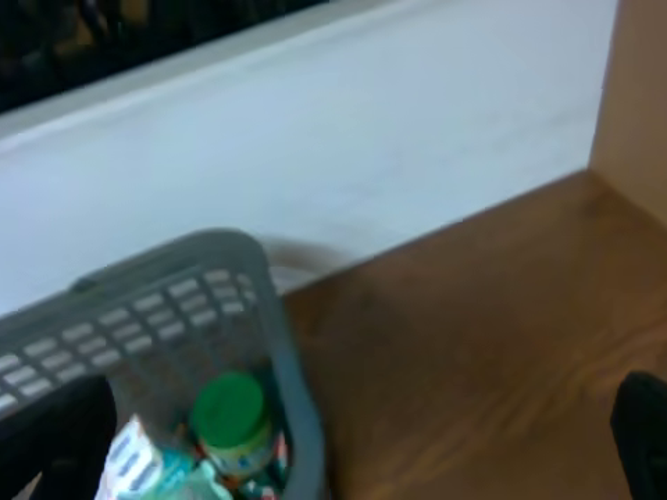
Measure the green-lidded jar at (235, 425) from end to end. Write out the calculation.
Real size ≈ 9.8 cm
Edge pixels: (213, 381), (258, 470)
Size in the image = √((258 - 213)² + (470 - 381)²) = 100 px
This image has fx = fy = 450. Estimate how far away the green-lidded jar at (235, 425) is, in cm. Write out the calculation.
Distance from the camera = focal length × real size / size in the image = 450 × 9.8 / 100 = 44.1 cm
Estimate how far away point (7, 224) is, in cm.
53.0
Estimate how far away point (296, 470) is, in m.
0.270
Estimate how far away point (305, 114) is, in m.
0.577
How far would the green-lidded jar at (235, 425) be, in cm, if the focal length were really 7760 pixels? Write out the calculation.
Distance from the camera = focal length × real size / size in the image = 7760 × 9.8 / 100 = 760.5 cm
